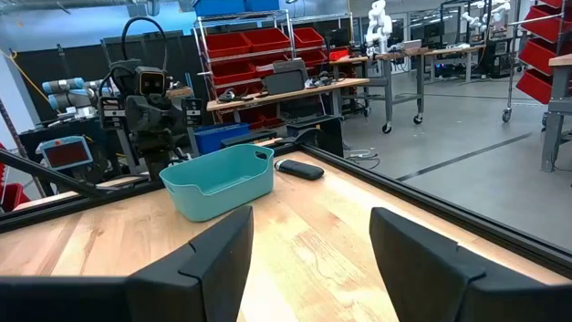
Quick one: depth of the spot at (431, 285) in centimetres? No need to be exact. 7
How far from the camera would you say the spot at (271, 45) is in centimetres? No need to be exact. 306
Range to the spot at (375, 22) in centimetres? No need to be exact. 359
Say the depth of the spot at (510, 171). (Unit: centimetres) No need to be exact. 217
